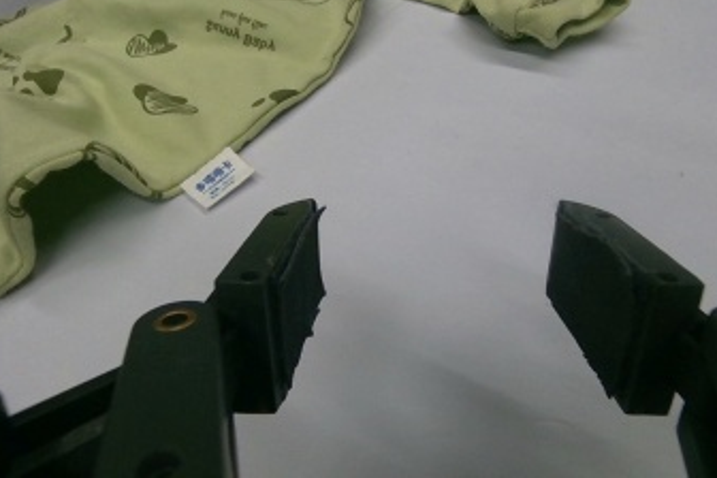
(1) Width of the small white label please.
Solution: 3 centimeters
